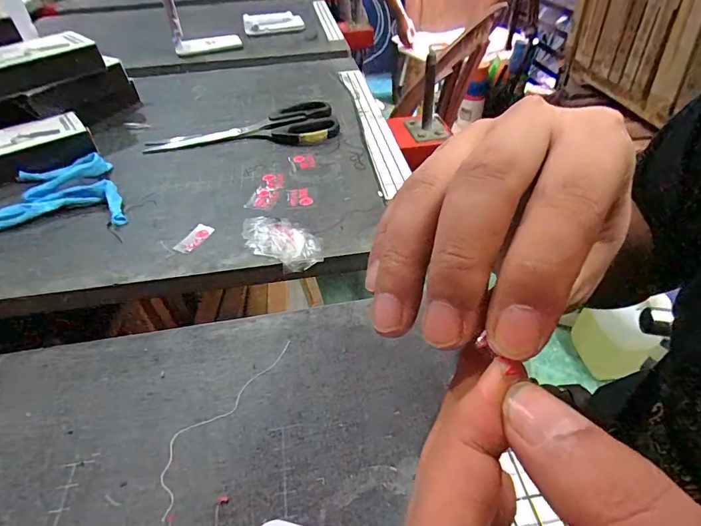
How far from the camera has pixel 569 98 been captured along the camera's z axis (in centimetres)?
120.3

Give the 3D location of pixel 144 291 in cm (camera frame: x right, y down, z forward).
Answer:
(-14.7, 2.0, 28.9)

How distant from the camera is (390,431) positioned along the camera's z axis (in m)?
0.201

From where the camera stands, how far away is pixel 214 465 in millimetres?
192

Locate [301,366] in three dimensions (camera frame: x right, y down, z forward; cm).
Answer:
(-2.8, 5.9, 23.0)

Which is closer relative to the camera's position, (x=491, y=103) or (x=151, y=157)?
(x=151, y=157)

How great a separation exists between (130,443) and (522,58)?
68.22 inches

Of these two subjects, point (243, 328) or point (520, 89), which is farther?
point (520, 89)

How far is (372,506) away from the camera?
0.583ft

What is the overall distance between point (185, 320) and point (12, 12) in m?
0.736

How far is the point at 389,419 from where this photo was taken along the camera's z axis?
20.5 cm

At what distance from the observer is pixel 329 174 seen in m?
0.376

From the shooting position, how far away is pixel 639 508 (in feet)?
0.245

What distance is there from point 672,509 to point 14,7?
97.7 cm

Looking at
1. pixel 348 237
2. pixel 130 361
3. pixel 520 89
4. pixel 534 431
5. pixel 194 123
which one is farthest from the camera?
pixel 520 89

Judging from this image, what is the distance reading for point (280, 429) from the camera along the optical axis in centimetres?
20.4

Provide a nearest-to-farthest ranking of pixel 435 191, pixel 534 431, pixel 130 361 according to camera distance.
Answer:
pixel 534 431
pixel 435 191
pixel 130 361

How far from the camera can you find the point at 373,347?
0.780ft

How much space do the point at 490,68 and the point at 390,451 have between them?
1787mm

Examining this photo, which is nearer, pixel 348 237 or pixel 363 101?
pixel 348 237

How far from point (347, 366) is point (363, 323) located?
0.032m

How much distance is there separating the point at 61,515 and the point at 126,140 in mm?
388

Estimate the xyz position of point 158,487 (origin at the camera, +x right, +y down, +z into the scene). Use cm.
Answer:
(-8.8, 10.3, 18.7)
